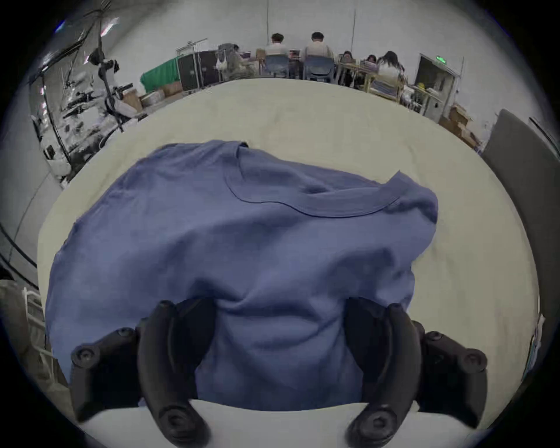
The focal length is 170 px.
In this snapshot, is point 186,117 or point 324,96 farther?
point 324,96

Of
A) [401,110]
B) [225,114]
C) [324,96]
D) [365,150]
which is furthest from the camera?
[401,110]

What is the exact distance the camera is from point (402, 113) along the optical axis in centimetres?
48.8

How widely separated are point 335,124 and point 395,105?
0.742 meters

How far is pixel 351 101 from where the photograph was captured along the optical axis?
0.440 metres

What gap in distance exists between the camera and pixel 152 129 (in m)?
0.337

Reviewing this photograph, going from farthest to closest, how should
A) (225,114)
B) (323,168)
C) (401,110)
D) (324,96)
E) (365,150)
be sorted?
1. (401,110)
2. (324,96)
3. (225,114)
4. (365,150)
5. (323,168)

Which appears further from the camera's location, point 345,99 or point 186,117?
point 345,99

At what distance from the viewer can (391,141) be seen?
10.13 inches

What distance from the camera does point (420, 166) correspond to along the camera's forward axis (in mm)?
211

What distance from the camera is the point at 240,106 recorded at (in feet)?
1.159

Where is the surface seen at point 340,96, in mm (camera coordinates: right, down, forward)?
(230, -489, 482)

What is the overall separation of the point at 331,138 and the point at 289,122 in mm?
93

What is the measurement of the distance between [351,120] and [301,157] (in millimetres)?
227

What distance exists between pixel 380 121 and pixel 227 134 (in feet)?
1.275

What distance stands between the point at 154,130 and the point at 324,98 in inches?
20.64

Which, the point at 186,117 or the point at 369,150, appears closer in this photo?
the point at 369,150

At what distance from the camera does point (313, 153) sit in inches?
8.06

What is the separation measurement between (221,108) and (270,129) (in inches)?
9.54

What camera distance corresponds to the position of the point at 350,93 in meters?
0.577

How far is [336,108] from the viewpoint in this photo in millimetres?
354

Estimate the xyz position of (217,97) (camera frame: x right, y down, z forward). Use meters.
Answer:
(-0.236, -0.480, 0.476)

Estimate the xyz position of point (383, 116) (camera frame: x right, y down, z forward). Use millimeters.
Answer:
(317, -331, 371)
